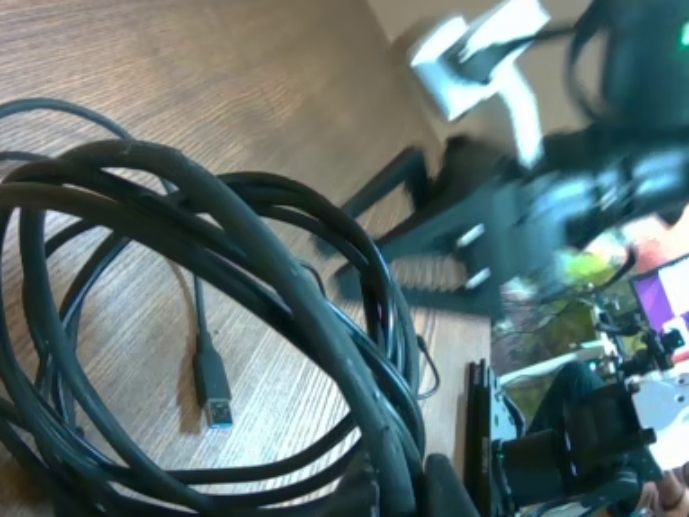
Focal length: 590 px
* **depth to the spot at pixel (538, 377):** 2077 millimeters
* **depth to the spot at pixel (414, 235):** 248 millimeters
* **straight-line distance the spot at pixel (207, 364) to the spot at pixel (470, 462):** 330 millimeters
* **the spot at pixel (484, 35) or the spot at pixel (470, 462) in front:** the spot at pixel (484, 35)
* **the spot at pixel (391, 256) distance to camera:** 249 millimeters
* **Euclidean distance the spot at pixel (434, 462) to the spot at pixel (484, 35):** 210 millimeters
